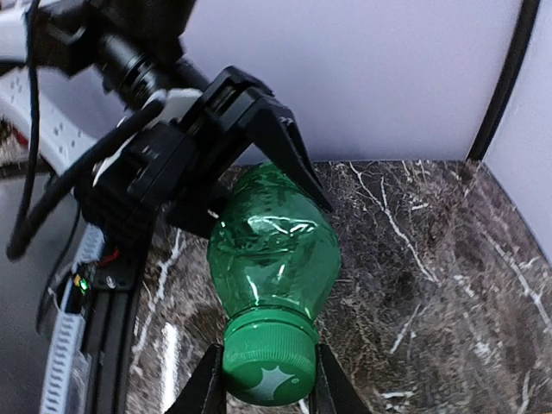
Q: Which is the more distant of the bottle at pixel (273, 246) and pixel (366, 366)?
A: Pixel (366, 366) lies farther out.
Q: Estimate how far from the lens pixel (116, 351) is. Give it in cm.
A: 31.0 centimeters.
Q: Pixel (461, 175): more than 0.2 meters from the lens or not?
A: yes
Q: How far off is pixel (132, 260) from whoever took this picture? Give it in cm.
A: It's about 39.7 centimeters away.
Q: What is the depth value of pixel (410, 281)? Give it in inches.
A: I'd estimate 14.9 inches.
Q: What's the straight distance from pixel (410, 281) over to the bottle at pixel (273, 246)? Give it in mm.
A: ~339 millimeters
